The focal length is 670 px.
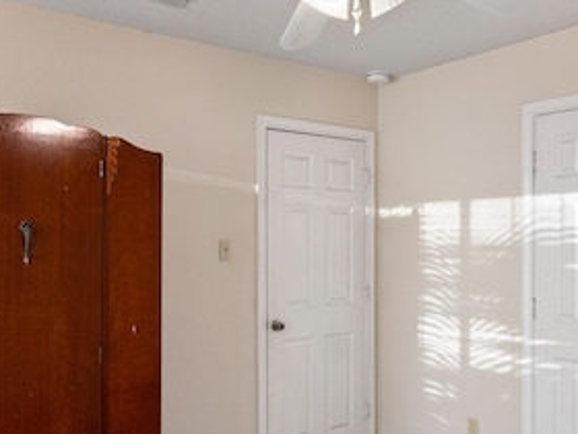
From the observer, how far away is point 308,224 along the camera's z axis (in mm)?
3894

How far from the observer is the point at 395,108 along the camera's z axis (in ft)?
13.5

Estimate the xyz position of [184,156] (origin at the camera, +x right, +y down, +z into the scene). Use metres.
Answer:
(-0.52, -0.30, 3.45)

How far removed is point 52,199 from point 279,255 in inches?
59.5

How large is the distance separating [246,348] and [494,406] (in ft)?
4.46

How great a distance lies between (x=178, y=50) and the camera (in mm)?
3455

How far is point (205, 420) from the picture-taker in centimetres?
344

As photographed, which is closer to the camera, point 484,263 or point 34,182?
point 34,182

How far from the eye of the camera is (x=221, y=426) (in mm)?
3498

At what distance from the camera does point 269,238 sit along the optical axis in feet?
12.2

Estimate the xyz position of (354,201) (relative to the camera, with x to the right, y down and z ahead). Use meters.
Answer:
(0.40, -0.09, 4.11)

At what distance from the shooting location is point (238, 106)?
3.64 meters

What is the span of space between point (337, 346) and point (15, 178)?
2184 mm

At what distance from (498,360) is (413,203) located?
1.05 metres

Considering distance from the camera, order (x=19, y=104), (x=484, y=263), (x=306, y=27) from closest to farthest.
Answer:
(x=306, y=27) → (x=19, y=104) → (x=484, y=263)

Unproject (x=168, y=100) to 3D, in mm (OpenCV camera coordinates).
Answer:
(-596, -574, 3409)

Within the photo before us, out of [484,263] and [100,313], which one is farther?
[484,263]

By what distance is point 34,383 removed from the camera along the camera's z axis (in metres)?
2.46

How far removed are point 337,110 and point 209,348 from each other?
1598mm

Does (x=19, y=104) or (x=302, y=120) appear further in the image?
(x=302, y=120)

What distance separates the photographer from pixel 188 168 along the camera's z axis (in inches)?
136

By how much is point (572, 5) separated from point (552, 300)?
4.43 ft

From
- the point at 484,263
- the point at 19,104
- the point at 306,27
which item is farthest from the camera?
the point at 484,263
